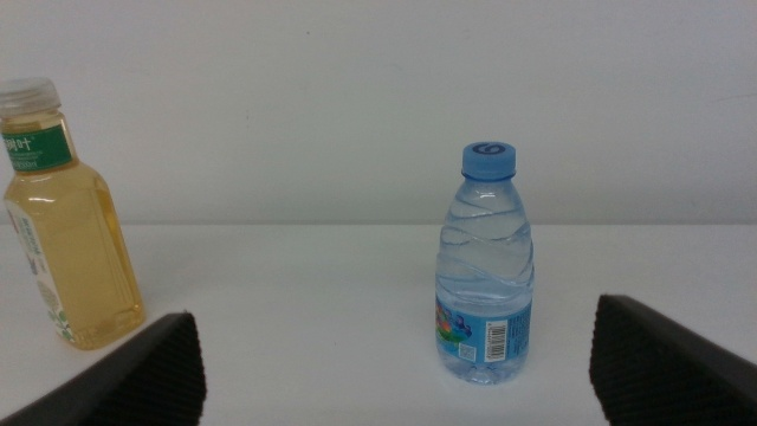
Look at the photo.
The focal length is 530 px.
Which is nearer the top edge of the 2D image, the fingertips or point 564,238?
point 564,238
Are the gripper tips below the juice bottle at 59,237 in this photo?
yes
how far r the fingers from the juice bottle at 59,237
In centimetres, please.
roughly 36.1 centimetres
